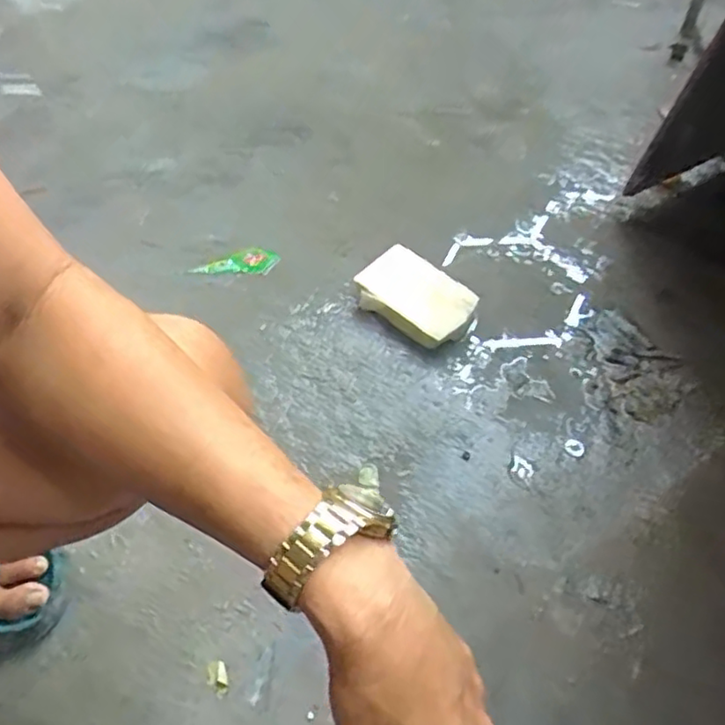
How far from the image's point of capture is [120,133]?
106.6 centimetres

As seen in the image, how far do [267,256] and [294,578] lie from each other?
24.75 inches

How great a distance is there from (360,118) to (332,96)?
0.11 m

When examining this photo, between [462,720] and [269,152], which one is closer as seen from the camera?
[462,720]

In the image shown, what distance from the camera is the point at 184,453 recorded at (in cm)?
30.0

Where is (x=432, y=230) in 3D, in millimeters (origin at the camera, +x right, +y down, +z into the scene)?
(110, -208, 1034)

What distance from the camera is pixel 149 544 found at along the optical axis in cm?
65.0

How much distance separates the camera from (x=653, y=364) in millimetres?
746

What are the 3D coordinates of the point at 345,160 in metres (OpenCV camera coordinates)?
(-0.029, -0.342, 1.116)

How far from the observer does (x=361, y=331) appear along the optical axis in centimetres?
79.5

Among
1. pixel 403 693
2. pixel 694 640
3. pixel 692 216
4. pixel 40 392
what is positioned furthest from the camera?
pixel 692 216

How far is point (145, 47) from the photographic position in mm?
1304

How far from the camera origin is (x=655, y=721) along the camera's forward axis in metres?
0.54

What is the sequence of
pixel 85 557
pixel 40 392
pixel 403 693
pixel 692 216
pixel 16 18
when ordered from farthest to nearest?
pixel 16 18 → pixel 692 216 → pixel 85 557 → pixel 40 392 → pixel 403 693

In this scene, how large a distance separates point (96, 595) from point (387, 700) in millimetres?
431

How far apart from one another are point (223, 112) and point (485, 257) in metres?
0.58

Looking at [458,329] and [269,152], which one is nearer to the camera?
[458,329]

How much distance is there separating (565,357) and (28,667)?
0.62m

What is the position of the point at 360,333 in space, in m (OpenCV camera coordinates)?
(-0.003, -0.034, 0.792)

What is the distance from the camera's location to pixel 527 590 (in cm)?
60.1

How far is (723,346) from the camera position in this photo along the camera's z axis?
28.80 inches

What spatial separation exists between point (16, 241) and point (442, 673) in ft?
0.89

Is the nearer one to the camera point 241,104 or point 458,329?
point 458,329
